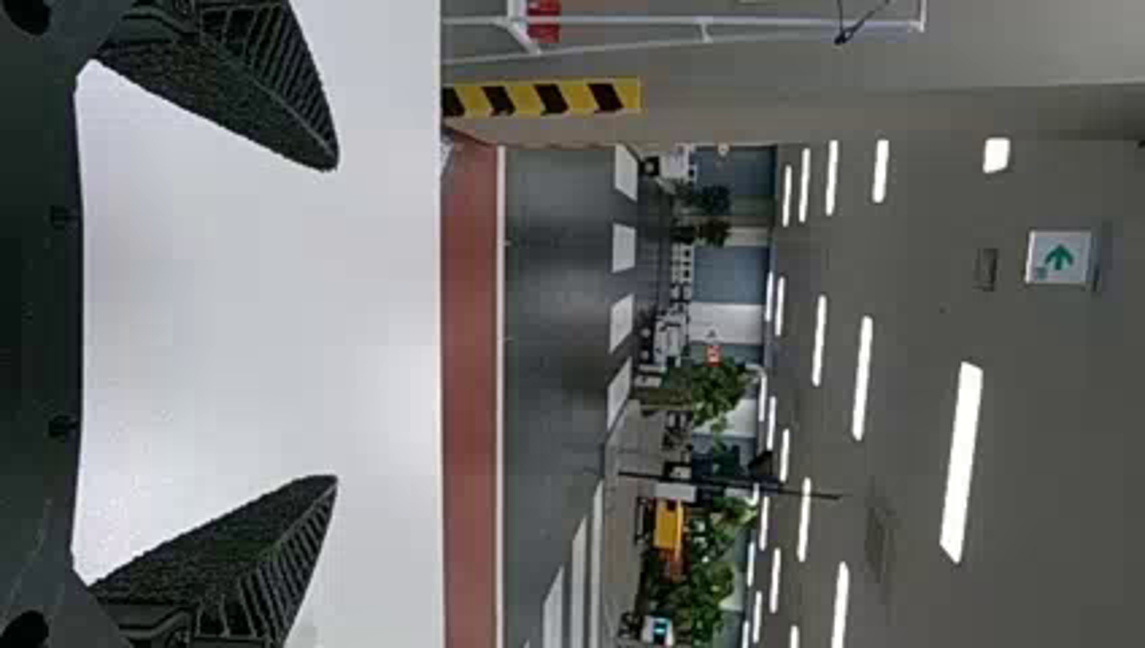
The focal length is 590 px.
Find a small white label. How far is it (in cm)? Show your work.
Location: (1059, 255)
Endpoints: (1058, 282), (1060, 233)
Span in pixels = sqrt((1060 - 1058)^2 + (282 - 233)^2) = 49 px
Physical span ≈ 20.9 cm
Depth = focal length * physical span / span in pixels = 590 * 20.9 / 49 = 251.7 cm
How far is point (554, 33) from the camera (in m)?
1.796
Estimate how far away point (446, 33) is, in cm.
200.3
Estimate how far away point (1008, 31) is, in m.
1.653
